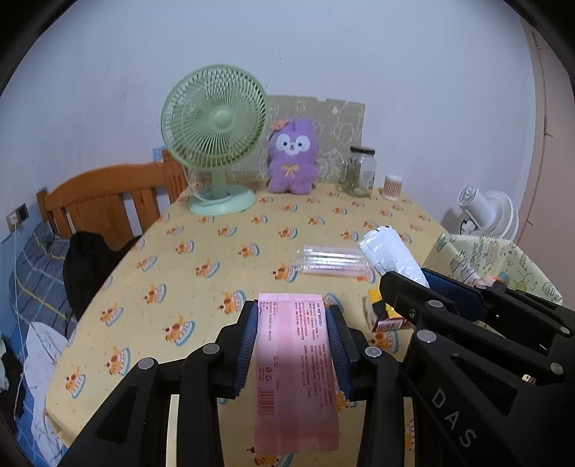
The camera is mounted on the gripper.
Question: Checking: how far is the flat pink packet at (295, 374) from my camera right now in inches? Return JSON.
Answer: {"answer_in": 3.7}

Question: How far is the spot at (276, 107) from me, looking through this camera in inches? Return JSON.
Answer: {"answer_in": 22.0}

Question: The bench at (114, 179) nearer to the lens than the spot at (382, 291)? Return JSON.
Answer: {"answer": false}

